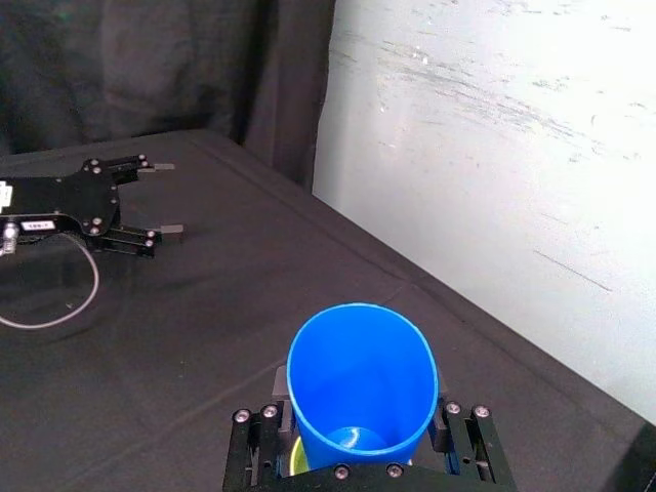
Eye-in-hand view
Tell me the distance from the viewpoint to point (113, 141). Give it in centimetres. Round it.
Approx. 73 centimetres

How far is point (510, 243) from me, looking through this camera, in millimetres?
Approx. 684 millimetres

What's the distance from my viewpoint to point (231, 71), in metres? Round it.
Approx. 0.77 metres

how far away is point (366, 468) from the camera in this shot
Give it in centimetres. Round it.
Approx. 12 centimetres

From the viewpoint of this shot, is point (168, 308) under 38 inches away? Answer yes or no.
Yes

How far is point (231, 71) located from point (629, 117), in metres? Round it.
Approx. 0.65 metres

